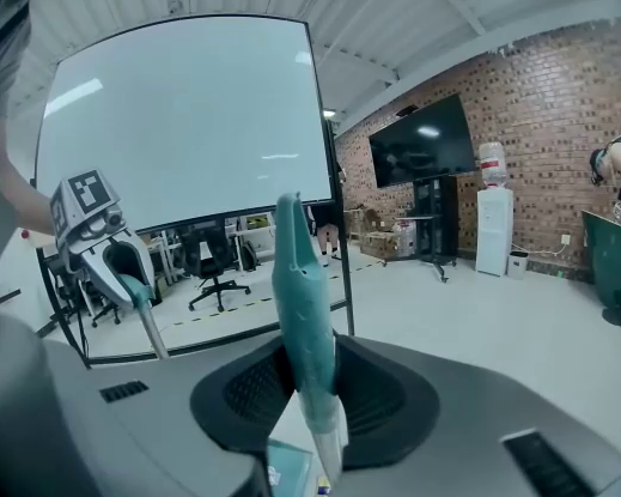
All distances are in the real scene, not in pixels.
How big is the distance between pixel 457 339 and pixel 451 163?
1.39 metres

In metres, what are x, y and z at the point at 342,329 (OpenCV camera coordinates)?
(0.207, 0.534, 1.110)

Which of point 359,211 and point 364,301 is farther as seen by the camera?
point 359,211

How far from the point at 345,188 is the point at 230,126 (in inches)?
143.63

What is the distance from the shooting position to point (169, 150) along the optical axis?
0.44m

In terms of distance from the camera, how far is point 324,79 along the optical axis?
2.13m

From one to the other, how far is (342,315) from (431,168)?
1.55 m

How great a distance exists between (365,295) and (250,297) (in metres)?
1.14

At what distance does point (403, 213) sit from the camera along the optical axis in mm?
2589

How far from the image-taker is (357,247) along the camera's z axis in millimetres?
3213

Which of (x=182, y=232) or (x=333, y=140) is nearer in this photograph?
(x=333, y=140)

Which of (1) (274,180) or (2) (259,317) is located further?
(2) (259,317)

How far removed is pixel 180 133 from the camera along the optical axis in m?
0.44

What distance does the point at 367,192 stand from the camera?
322.8 centimetres

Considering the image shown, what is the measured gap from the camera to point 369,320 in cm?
115.5

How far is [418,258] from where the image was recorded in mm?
1986

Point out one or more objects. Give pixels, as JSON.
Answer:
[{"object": "dustpan", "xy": [286, 476]}]

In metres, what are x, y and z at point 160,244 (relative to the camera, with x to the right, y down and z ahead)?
(-2.259, -0.045, 2.297)
